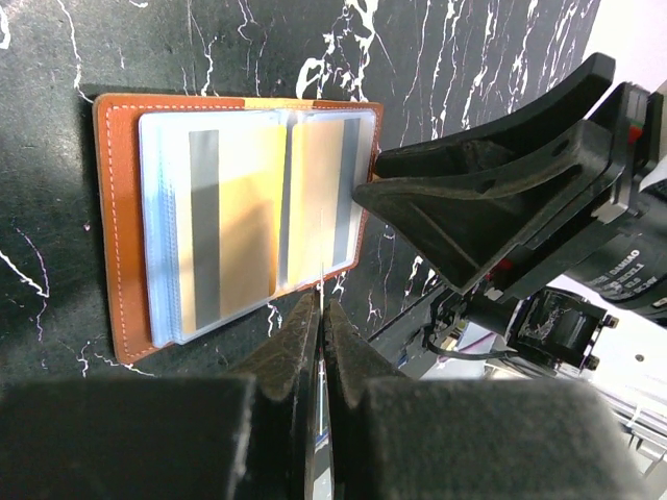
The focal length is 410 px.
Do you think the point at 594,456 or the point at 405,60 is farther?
the point at 405,60

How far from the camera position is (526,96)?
0.43 meters

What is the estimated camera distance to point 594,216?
0.497 ft

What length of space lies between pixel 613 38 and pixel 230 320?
2.140ft

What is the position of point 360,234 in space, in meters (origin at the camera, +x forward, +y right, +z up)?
(0.267, 0.022, 0.012)

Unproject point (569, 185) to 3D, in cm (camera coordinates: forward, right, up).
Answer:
(14.8, 8.9, 2.4)

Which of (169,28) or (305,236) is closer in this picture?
(169,28)

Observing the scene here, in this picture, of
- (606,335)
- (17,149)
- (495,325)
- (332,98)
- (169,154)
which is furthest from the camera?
(495,325)

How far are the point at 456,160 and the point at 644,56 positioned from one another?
0.52m

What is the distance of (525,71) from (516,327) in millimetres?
272

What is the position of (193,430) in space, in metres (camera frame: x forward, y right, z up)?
(0.031, -0.010, -0.014)

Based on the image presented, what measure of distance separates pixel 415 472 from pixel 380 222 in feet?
0.87

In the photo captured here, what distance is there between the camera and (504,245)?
18.7 centimetres

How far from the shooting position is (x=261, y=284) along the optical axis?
0.20m

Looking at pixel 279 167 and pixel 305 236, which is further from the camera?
pixel 305 236

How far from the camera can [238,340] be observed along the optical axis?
0.718ft

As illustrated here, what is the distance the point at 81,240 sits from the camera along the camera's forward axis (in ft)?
0.46

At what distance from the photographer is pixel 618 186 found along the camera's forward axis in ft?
0.47

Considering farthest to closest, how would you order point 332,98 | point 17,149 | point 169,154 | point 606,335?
1. point 606,335
2. point 332,98
3. point 169,154
4. point 17,149

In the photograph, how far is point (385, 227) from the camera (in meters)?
0.30

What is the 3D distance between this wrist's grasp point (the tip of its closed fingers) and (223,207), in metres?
0.06

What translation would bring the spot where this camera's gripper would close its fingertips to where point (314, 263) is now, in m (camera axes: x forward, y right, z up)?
(0.081, -0.005, 0.013)

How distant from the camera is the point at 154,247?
0.500 ft

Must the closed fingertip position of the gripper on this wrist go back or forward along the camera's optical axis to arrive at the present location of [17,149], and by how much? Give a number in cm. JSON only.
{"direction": "back", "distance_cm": 3.3}

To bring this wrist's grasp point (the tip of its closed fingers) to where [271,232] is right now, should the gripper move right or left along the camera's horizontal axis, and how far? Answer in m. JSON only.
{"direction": "left", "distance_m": 0.024}

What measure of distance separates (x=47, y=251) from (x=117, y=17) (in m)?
0.08

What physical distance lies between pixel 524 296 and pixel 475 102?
0.20 meters
